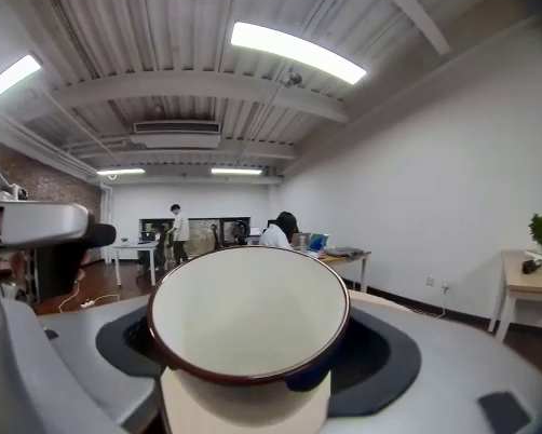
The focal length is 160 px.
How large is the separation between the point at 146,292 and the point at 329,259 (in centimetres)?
292.6

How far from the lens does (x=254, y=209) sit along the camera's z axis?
567.6 centimetres

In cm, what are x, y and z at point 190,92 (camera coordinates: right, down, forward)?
(-93.5, -151.4, 152.5)

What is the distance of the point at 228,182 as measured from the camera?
4904 millimetres

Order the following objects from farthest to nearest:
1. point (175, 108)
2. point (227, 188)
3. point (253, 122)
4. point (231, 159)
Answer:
point (227, 188), point (231, 159), point (253, 122), point (175, 108)

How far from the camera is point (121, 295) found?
74.38 inches

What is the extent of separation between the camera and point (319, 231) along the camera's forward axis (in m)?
3.543

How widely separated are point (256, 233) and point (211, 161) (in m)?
2.689

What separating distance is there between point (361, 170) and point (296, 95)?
149.8 cm

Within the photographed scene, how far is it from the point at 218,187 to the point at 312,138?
10.938ft

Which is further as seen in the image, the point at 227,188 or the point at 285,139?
the point at 227,188

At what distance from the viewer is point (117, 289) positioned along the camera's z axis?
2.018 meters

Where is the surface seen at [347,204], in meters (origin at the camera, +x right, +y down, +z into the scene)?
(1.339, -0.212, 2.771)

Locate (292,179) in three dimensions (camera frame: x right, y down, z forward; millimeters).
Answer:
(595, -1032, 4483)

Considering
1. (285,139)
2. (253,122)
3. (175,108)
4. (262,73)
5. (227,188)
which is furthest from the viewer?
(227,188)

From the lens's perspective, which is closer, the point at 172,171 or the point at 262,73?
the point at 262,73

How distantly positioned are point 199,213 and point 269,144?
3.100 meters

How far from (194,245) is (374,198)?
16.645 ft

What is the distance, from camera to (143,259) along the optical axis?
280.7cm

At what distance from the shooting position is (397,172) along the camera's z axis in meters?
1.864

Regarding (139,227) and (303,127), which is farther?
(139,227)

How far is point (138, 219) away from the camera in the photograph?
4.192m

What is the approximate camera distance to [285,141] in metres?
3.777
